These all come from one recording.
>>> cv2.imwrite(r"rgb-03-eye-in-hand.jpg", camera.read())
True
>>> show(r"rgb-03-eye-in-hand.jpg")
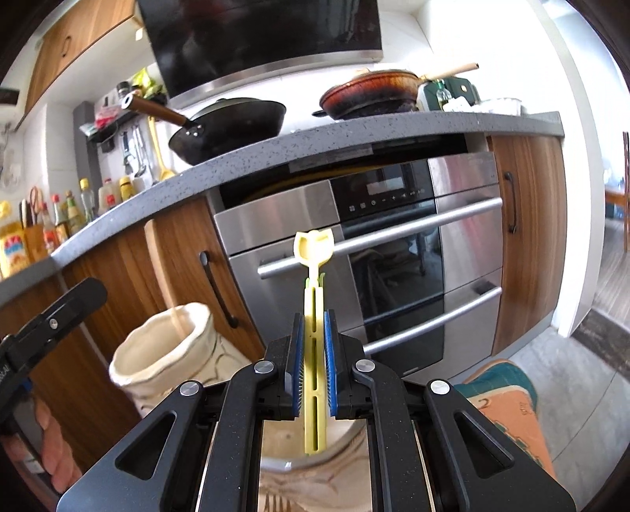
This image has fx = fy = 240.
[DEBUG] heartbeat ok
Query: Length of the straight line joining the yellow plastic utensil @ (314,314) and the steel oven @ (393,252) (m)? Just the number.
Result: 0.346
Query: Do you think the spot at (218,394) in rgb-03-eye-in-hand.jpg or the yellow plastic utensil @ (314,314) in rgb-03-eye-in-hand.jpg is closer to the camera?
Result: spot at (218,394) in rgb-03-eye-in-hand.jpg
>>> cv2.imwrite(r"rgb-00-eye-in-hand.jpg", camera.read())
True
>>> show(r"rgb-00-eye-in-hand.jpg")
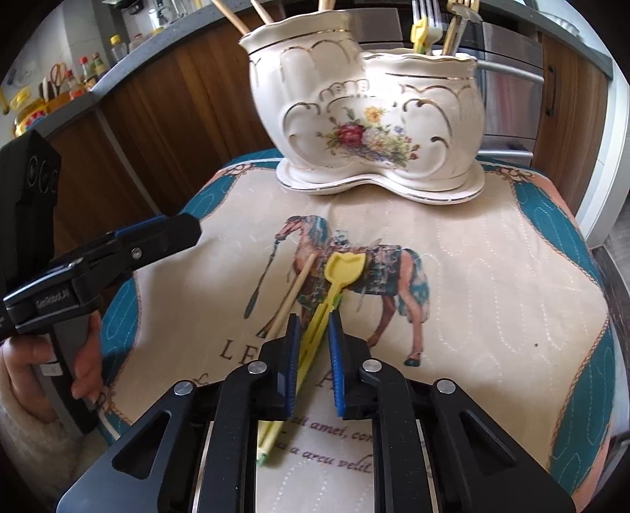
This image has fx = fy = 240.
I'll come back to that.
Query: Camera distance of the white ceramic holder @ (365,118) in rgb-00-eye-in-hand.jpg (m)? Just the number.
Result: 0.133
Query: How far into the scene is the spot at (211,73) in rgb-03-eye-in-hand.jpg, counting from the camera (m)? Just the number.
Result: 0.661
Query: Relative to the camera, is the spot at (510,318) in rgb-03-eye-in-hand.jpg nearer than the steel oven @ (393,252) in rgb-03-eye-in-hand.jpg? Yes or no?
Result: No
